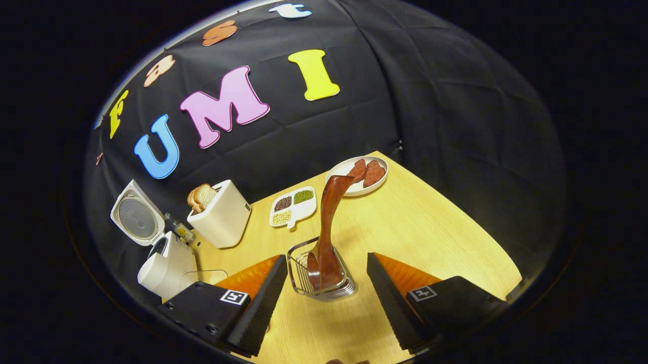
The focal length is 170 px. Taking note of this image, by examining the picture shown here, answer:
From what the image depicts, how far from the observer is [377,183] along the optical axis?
41.2cm

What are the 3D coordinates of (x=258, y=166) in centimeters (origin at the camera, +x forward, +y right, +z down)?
(67.8, -29.4, -9.6)

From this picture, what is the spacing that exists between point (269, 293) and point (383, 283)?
0.265 feet

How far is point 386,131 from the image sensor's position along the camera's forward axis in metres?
0.736

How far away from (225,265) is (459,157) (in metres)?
0.985

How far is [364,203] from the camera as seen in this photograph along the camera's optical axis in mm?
407

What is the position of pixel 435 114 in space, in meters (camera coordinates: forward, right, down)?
(0.506, 0.467, -0.343)

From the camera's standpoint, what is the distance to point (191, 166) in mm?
576

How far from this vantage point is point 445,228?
249 millimetres

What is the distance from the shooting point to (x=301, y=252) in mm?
340

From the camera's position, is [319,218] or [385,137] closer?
[319,218]

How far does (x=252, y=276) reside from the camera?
95mm

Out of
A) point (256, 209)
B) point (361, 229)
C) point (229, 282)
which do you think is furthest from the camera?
point (256, 209)

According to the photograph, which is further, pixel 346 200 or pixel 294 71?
pixel 294 71

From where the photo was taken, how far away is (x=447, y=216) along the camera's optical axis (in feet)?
0.879

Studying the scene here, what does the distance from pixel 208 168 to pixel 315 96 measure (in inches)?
23.90

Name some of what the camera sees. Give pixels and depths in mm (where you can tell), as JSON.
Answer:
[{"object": "wire chopstick holder", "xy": [347, 288]}, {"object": "clear container", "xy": [204, 277]}, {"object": "wooden spoon", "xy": [329, 222]}, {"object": "cooker", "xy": [167, 263]}, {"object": "white toaster", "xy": [220, 215], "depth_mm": 403}, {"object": "yellow table", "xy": [430, 237], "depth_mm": 252}]

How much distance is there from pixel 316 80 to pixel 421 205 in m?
0.652
